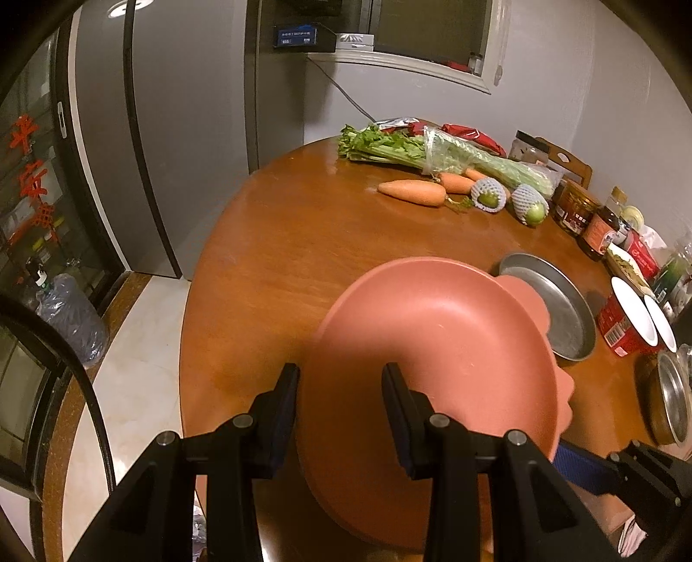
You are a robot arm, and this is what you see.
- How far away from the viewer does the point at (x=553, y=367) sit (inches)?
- Roughly 4.4 inches from the viewpoint.
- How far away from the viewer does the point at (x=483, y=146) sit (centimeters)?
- Approximately 39.0 centimeters.
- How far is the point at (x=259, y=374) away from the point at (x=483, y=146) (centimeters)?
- My estimate is 52.3 centimeters.
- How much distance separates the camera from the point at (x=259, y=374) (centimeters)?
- Its depth is about 15.9 centimeters.
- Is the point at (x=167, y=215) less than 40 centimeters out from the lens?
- no
